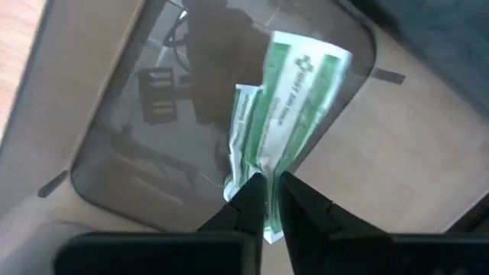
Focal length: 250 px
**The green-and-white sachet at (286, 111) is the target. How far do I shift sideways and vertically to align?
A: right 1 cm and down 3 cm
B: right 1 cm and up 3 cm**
B: right 1 cm and up 3 cm

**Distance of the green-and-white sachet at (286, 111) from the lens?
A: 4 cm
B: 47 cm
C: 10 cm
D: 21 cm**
C: 10 cm

